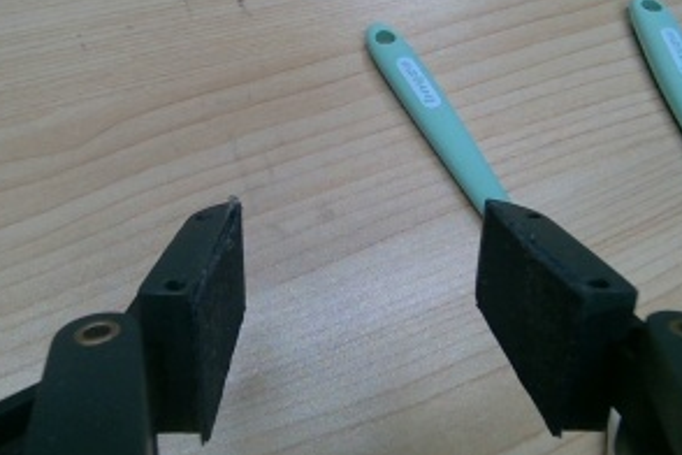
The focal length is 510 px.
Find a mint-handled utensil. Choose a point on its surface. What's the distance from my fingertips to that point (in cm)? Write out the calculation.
Where the fingertips would meet: at (356, 220), depth ≈ 11.2 cm
Mint-handled utensil: at (411, 82), depth ≈ 17.8 cm
Ahead = object depth - fingertip depth = 17.8 - 11.2 = 6.6 cm
Right of the fingertips ≈ 2.6 cm
Down from the fingertips ≈ -4.8 cm
Total distance = √(ahead² + right² + down²) = √(6.6² + 2.6² + (-4.8)²) = 8.6 cm
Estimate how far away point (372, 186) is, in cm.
16.8
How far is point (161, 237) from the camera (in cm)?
15.8
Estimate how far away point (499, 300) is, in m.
0.093
